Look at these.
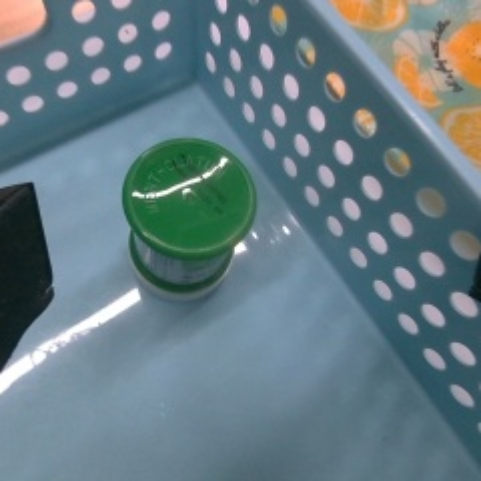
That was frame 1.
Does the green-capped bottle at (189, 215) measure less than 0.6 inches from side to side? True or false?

False

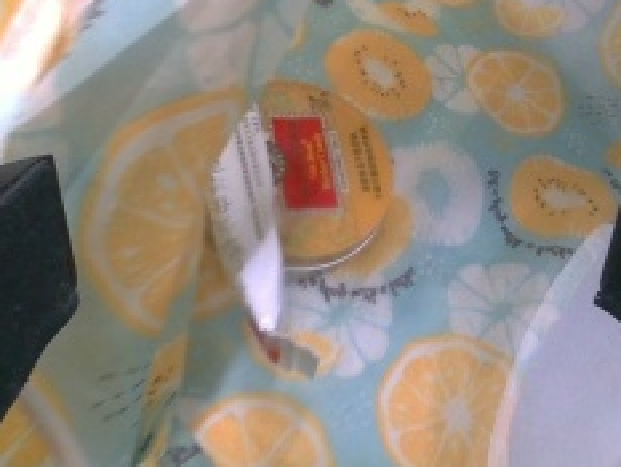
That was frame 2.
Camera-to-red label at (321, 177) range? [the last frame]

It's roughly 7.7 inches from the lens.

